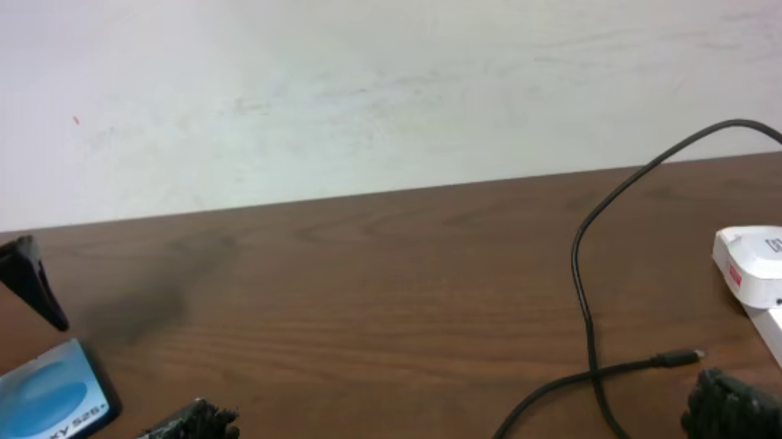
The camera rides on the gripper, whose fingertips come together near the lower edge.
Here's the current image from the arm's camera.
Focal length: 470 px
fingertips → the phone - 43.2cm
